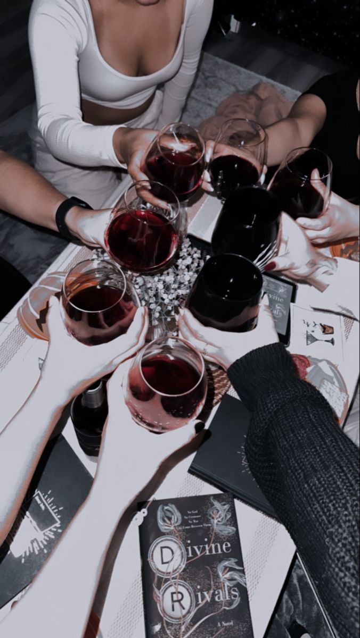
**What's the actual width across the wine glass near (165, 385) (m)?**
0.093

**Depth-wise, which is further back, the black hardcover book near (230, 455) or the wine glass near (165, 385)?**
black hardcover book

